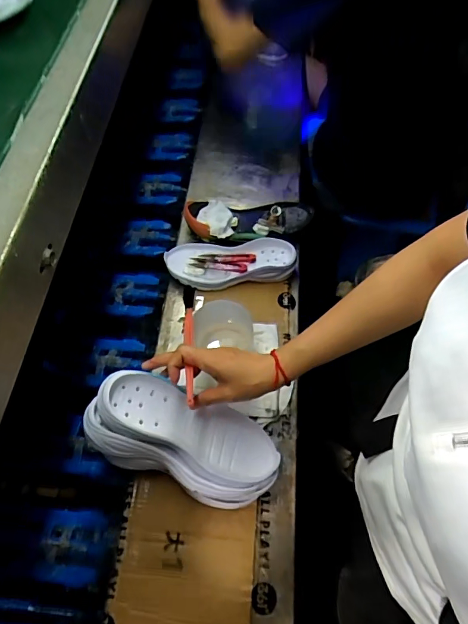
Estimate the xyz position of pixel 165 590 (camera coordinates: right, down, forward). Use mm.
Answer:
(-87, 355, 537)

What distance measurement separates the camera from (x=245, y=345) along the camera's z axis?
0.726 metres

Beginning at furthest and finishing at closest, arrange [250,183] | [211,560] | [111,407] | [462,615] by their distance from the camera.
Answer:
[250,183] > [211,560] > [111,407] > [462,615]

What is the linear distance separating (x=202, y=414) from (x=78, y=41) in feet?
1.534

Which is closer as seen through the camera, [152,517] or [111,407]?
[111,407]

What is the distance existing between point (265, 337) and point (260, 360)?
0.214 meters

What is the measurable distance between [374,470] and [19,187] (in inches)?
17.12

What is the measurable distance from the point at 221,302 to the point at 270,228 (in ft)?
0.781

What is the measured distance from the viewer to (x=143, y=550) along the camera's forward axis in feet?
1.841

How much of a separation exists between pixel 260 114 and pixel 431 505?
1.026 metres

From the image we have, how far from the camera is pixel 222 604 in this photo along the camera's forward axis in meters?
0.527

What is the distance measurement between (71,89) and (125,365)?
1.450 feet

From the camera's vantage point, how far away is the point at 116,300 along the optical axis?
80.4cm

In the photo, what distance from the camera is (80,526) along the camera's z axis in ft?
2.036

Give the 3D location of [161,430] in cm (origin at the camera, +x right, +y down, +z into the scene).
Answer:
(-9.0, 14.7, 52.1)

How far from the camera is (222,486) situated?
0.523 metres

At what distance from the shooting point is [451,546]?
23.4 centimetres

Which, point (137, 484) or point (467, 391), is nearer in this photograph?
point (467, 391)

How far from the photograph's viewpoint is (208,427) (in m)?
0.549

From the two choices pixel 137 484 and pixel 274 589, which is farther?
pixel 137 484

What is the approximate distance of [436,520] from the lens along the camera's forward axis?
9.69 inches

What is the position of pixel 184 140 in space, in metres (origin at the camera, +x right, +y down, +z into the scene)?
(-0.122, -0.420, 1.036)

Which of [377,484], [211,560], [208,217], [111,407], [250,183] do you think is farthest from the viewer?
[250,183]
